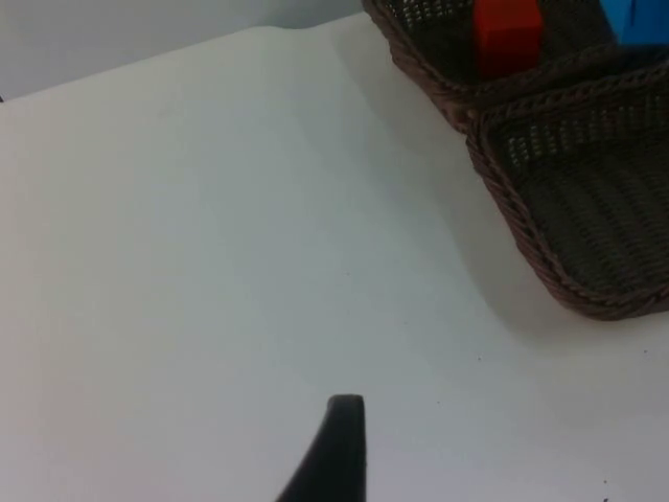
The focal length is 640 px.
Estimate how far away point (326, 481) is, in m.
0.084
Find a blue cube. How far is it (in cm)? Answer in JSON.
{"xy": [640, 21], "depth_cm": 28.5}
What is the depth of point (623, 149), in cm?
52.3
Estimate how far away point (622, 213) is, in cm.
48.7
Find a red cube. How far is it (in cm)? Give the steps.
Position in the image: (507, 25)
Edges: (476, 39), (540, 39)
Span in pixels = 540 - 476 = 64 px
Real span ~ 5.4 cm
Distance from the camera = focal length * real span / span in pixels = 640 * 5.4 / 64 = 54.0 cm
